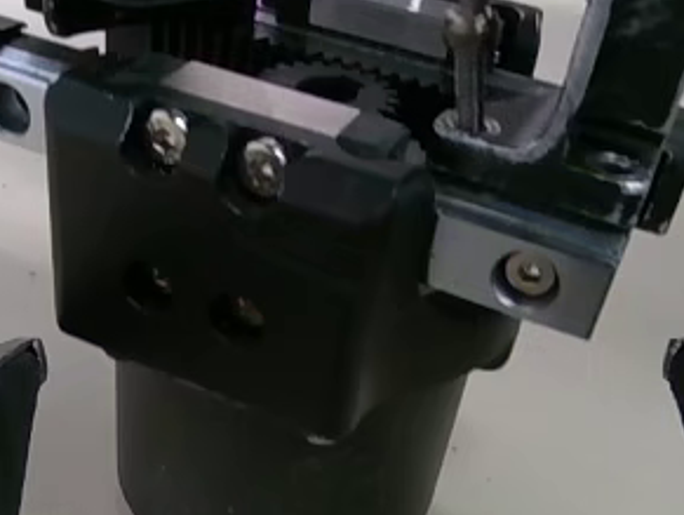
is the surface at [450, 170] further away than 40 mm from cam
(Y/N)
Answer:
Y
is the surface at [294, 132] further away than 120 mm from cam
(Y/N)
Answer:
N
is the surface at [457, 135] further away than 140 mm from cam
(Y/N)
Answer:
N
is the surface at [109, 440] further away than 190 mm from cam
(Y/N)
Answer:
N
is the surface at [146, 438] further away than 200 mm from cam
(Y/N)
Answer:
N
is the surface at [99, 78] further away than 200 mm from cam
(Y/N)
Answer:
N
